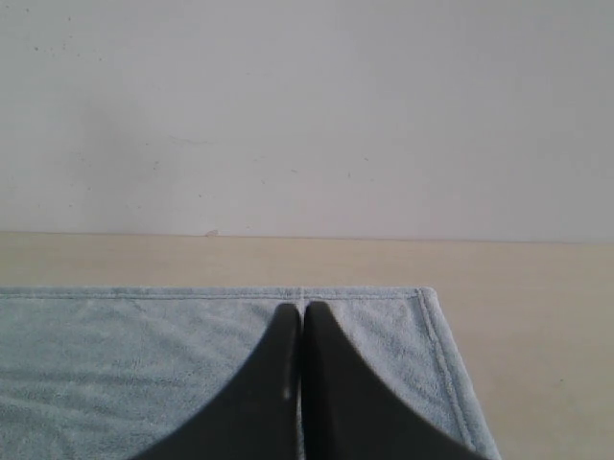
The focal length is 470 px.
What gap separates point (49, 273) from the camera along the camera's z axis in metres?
0.625

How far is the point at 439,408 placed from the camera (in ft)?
1.256

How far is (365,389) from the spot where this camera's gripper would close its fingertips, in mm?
44

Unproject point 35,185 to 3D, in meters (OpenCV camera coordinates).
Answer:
(-0.409, -0.037, 0.722)

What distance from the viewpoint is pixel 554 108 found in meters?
0.596

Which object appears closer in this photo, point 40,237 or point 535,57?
point 535,57

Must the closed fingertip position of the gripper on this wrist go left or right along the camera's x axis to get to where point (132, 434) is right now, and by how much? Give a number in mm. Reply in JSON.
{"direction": "left", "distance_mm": 133}

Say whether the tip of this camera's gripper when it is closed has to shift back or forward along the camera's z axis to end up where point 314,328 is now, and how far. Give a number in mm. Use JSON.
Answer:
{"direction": "back", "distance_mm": 20}

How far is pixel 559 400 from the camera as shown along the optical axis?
39.7 centimetres

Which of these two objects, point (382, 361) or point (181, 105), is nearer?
point (382, 361)

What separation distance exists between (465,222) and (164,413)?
1.538 feet

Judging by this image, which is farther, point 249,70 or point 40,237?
point 40,237

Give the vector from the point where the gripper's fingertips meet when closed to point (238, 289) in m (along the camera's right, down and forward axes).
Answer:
(-0.080, 0.064, 0.445)

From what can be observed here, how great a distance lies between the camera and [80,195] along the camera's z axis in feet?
2.368

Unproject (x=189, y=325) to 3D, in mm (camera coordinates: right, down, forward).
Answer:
(-122, 122, 501)

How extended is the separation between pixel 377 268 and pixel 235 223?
9.07 inches

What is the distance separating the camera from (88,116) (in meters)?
0.668

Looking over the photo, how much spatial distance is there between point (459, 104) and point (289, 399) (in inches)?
23.24

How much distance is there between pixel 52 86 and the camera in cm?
65.6

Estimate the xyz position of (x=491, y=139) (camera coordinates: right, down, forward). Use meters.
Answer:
(0.243, -0.092, 0.620)

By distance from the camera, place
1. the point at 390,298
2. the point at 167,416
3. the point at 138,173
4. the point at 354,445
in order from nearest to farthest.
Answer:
the point at 354,445 < the point at 167,416 < the point at 390,298 < the point at 138,173

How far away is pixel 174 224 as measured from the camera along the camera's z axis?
726mm

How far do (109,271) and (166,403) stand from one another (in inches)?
10.99

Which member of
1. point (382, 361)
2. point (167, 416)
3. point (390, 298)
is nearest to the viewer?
point (167, 416)

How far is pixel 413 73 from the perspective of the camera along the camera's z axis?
0.595 meters

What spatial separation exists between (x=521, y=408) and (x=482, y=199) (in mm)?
327

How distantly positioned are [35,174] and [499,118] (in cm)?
66.4
